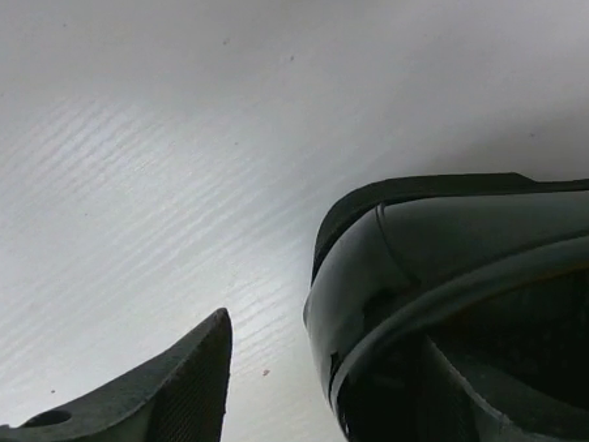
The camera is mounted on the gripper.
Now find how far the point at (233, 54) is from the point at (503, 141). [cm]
11.0 cm
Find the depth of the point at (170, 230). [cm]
21.6 cm
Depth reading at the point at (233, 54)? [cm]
19.9 cm
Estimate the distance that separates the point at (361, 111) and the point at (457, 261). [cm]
8.5 cm
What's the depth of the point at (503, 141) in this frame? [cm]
19.8 cm
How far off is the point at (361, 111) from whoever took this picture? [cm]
20.0 cm
